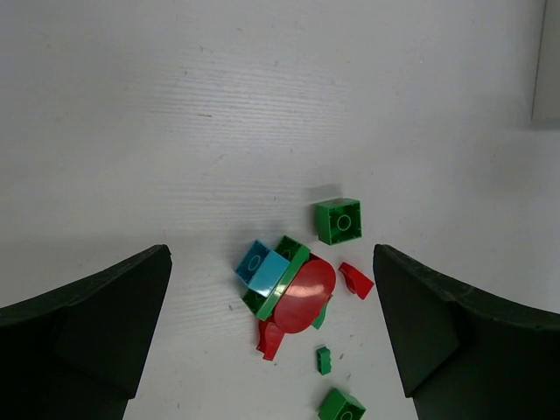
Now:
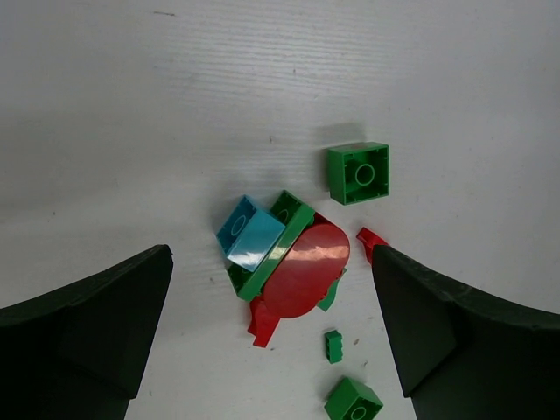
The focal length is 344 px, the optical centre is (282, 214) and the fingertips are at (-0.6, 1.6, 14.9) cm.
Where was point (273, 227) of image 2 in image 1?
[281, 262]
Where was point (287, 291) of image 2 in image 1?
[291, 312]
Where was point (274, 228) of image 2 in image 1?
[282, 263]
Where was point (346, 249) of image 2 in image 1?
[333, 279]
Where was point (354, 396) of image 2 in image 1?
[343, 402]
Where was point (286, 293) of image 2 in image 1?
[290, 313]
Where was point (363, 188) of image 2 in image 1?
[343, 232]
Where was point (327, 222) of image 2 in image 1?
[319, 258]
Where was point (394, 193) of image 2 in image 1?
[365, 236]
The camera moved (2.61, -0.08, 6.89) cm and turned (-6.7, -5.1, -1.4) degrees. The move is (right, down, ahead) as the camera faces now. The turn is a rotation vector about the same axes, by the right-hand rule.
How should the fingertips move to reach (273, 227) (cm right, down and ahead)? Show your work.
Match in image 1: (281, 262)
Lens distortion: small
Without the rotation = (281, 262) rotated by (6.7, 5.1, 1.4) degrees = (311, 222)
Disparity in x = 311 − 273 = 38 px
Pixels from centre = 311 − 282 = 29 px
Depth = (focal length × move right − pixels from centre × move ahead) / disparity = (344 × 2.61 − 29 × 6.89) / 38 = (897.84 − 199.81) / 38 = 698.03 / 38 = 18.4 cm
Right of the camera = (x − centre x) × depth / focal length = (273 − 282) × 18.4 / 344 = -0.5 cm
Down from the camera = (y − centre y) × depth / focal length = (227 − 214) × 18.4 / 344 = 0.7 cm
Offset = (right, down, depth) − fingertips = (-0.5, 0.7, 18.4) − (-0.6, 1.6, 14.9) = (0.1, -0.9, 3.5) cm
Between the fingers? no
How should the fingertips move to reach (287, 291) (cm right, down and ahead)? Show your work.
Match in image 1: (291, 312)
Lens distortion: small
Without the rotation = (291, 312) rotated by (6.7, 5.1, 1.4) degrees = (319, 271)
Disparity in x = 319 − 287 = 32 px
Pixels from centre = 319 − 282 = 37 px
Depth = (focal length × move right − pixels from centre × move ahead) / disparity = (344 × 2.61 − 37 × 6.89) / 32 = (897.84 − 254.93) / 32 = 642.91 / 32 = 20.1 cm
Right of the camera = (x − centre x) × depth / focal length = (287 − 282) × 20.1 / 344 = 0.3 cm
Down from the camera = (y − centre y) × depth / focal length = (291 − 214) × 20.1 / 344 = 4.5 cm
Offset = (right, down, depth) − fingertips = (0.3, 4.5, 20.1) − (-0.6, 1.6, 14.9) = (0.9, 2.9, 5.2) cm
Between the fingers? no
